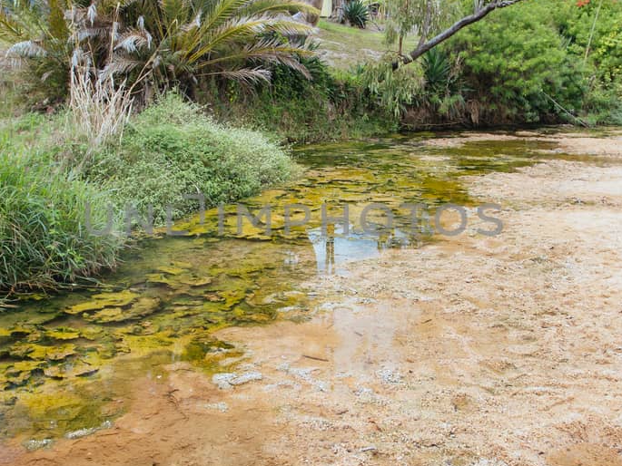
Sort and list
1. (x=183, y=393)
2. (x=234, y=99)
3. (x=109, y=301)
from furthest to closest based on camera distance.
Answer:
(x=234, y=99), (x=109, y=301), (x=183, y=393)

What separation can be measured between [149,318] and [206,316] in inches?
14.5

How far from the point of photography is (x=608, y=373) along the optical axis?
327 centimetres

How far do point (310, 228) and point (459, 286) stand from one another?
2202 millimetres

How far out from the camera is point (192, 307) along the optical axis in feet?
14.2

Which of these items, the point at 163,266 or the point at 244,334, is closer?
the point at 244,334

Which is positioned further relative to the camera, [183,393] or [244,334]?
[244,334]

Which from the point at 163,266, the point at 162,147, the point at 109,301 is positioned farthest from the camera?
the point at 162,147

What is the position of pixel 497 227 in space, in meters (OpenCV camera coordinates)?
(1.82, -0.06, 6.37)

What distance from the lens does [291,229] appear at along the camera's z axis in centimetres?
643

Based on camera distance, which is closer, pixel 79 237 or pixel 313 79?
pixel 79 237

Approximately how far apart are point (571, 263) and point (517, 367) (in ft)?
6.74

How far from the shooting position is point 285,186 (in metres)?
8.47

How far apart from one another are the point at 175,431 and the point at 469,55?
13.7 m

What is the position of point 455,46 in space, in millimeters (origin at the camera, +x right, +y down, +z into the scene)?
(3322, -4332, 14821)

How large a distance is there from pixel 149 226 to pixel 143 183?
2.04ft

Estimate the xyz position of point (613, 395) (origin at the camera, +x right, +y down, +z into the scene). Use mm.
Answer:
(1405, 757, 3058)

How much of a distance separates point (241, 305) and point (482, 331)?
160cm

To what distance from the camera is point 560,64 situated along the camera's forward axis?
53.1 feet

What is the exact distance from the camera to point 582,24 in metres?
18.2

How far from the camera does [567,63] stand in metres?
16.5

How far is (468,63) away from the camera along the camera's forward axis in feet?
48.5

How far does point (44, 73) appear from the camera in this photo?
933 centimetres
